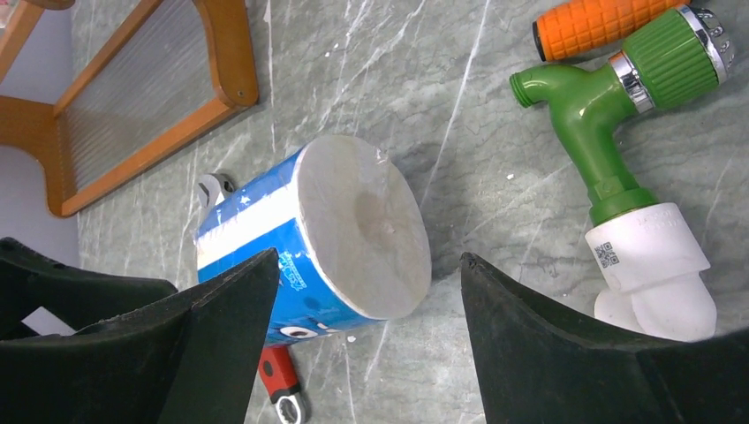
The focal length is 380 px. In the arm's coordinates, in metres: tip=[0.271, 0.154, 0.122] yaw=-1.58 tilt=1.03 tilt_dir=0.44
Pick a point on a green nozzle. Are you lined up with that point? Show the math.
Green nozzle: at (672, 64)
Spot straight below the gripper: (479, 242)
Offset right in the picture ≈ 0.097 m
Offset up in the picture ≈ 0.078 m
Picture right, in the arm's axes = (cos(yaw), sin(yaw)) = (cos(-1.58), sin(-1.58)) = (-0.009, -1.000)
Picture up, in the arm's axes = (-sin(yaw), cos(yaw)) = (1.000, -0.009)
Move = offset right × picture right + offset up × picture up = 0.097 × (-0.009, -1.000) + 0.078 × (1.000, -0.009) = (0.077, -0.098) m
Target = tip + move = (0.271, 0.154) + (0.077, -0.098) = (0.348, 0.056) m
Length of the move = √(0.077² + (-0.098)²) = 0.125 m
Lined up (within 0.02 m)? 0.125 ≥ 0.02, so no
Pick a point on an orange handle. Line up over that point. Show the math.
Orange handle: at (584, 24)
Spot straight below the gripper: (479, 242)
Offset right in the picture ≈ 0.064 m
Offset up in the picture ≈ 0.108 m
Picture right, in the arm's axes = (cos(yaw), sin(yaw)) = (cos(-1.58), sin(-1.58)) = (-0.009, -1.000)
Picture up, in the arm's axes = (-sin(yaw), cos(yaw)) = (1.000, -0.009)
Move = offset right × picture right + offset up × picture up = 0.064 × (-0.009, -1.000) + 0.108 × (1.000, -0.009) = (0.107, -0.065) m
Target = tip + move = (0.271, 0.154) + (0.107, -0.065) = (0.378, 0.089) m
Length of the move = √(0.107² + (-0.065)²) = 0.125 m
Lined up already (within 0.02 m)? 0.125 ≥ 0.02, so no
